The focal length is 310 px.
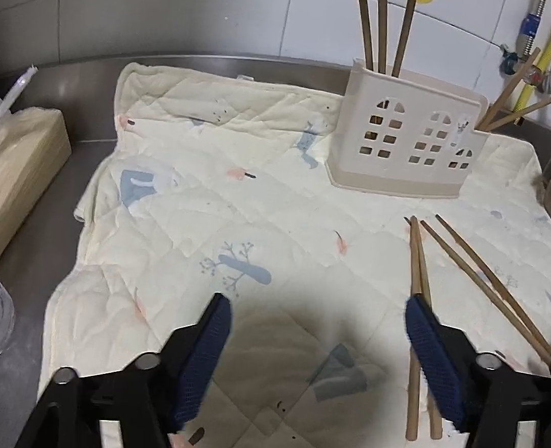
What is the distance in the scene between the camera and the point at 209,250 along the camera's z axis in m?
0.266

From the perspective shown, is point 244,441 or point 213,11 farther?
point 213,11

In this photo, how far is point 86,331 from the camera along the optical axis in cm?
18.6

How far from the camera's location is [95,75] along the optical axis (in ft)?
1.098

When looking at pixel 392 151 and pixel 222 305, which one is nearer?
pixel 222 305

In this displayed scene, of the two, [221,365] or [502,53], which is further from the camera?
[502,53]

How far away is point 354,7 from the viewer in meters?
0.334

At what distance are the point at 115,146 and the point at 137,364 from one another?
0.394 meters

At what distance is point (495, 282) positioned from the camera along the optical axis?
0.265 meters

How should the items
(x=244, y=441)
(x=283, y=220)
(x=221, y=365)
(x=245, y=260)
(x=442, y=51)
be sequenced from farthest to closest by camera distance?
1. (x=442, y=51)
2. (x=283, y=220)
3. (x=245, y=260)
4. (x=221, y=365)
5. (x=244, y=441)

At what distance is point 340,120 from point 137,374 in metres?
0.334

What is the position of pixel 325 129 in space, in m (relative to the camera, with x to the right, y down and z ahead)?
(0.067, -0.128, 0.409)

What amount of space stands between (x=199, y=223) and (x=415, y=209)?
9.63 inches

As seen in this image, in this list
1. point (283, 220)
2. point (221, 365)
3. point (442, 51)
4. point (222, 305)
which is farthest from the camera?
point (442, 51)

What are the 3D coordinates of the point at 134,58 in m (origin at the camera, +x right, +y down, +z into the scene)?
(-0.188, -0.208, 0.332)

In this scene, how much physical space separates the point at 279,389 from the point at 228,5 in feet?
1.355

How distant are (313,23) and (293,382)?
1.325 ft

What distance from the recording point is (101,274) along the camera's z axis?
227mm

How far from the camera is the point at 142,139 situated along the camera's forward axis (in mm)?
359

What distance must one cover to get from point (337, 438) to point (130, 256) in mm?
210

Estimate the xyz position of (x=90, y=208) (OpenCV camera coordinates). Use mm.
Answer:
(-175, -14, 256)

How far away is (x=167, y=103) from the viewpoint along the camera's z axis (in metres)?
0.358

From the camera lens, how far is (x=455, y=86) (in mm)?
329
